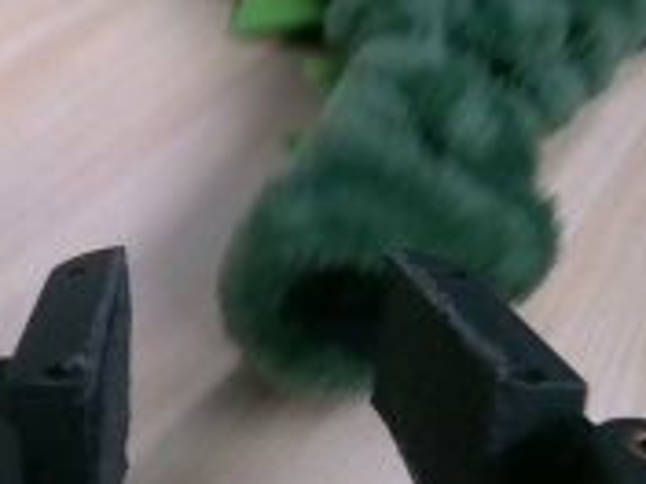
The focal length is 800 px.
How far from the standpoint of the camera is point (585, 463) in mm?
74

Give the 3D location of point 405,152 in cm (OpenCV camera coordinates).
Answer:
(1.3, -1.5, 13.8)

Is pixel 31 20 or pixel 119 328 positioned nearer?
pixel 119 328

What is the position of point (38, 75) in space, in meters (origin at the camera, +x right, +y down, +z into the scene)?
(-0.062, -0.037, 0.167)

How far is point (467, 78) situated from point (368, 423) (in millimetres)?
71

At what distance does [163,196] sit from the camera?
0.533ft

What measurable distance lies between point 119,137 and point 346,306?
0.070 meters

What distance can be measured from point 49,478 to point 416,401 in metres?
0.042

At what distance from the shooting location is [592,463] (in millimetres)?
73

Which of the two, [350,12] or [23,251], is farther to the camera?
[350,12]

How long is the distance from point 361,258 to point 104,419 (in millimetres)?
57

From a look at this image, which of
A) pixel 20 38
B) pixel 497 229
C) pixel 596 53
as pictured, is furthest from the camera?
pixel 596 53

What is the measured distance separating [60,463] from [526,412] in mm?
42

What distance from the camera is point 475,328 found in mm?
84

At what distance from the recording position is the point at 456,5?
0.180 m

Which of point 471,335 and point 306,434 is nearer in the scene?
point 471,335

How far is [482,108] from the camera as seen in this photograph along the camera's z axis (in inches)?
6.46

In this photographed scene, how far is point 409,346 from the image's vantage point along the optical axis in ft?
0.312

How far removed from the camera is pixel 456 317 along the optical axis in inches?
3.40

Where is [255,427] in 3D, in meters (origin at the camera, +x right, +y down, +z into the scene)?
(-0.013, 0.034, 0.144)

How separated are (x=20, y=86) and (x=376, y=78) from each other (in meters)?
0.075

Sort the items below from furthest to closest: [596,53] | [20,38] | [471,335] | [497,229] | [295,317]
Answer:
1. [596,53]
2. [20,38]
3. [497,229]
4. [295,317]
5. [471,335]

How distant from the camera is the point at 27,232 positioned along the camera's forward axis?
0.146 meters
